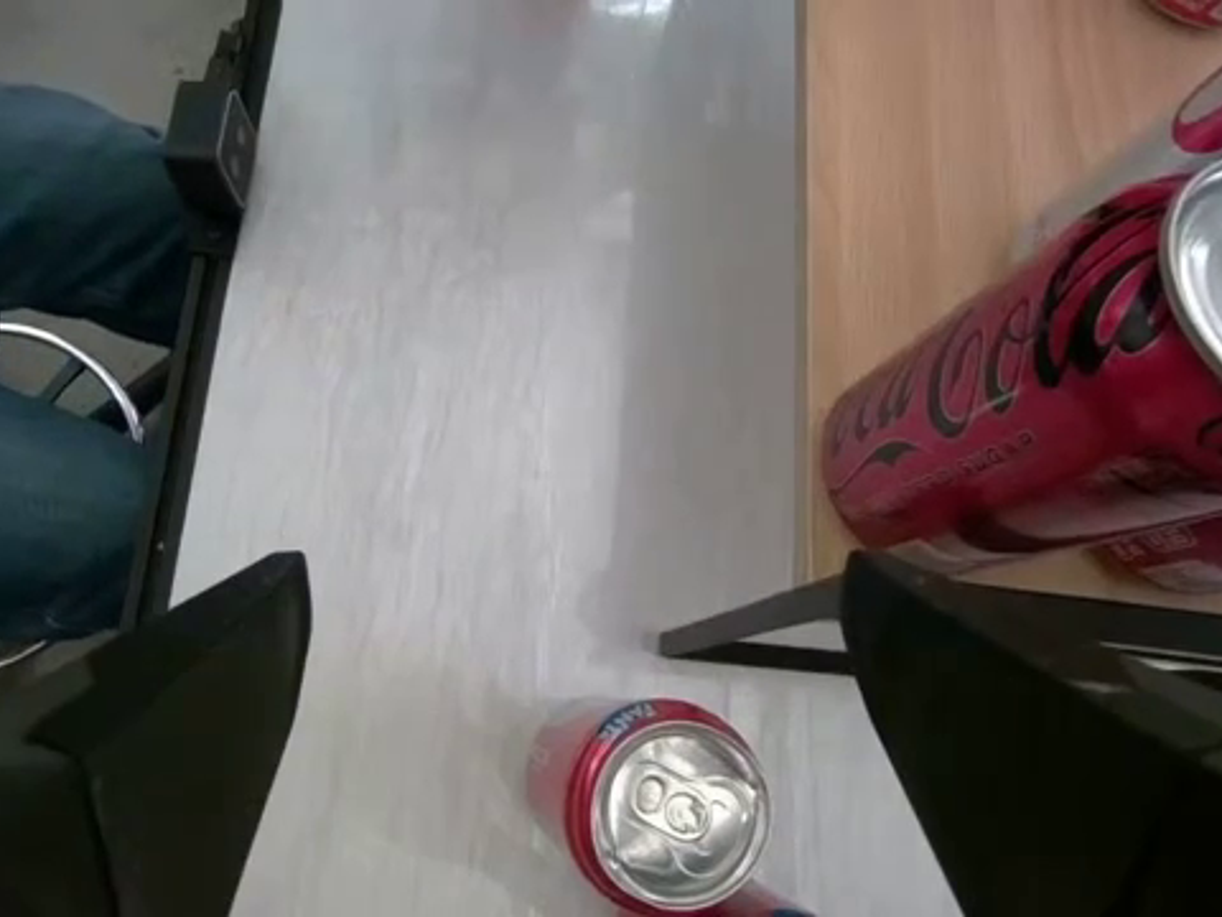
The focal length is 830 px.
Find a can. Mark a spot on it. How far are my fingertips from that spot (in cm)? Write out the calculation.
Where the fingertips would meet: pixel (585, 600), depth: about 10.9 cm
Can: pixel (1101, 408), depth: about 15.0 cm
Forward = object depth - fingertip depth = 15.0 - 10.9 = 4.1 cm
Right of the fingertips: about 9.9 cm
Down from the fingertips: about -2.8 cm
Distance = sqrt(forward^2 + right^2 + down^2) = sqrt(4.1^2 + 9.9^2 + (-2.8)^2) = 11.1 cm
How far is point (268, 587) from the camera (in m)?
0.09
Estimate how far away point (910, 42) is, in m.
0.30
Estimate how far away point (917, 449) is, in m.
0.19
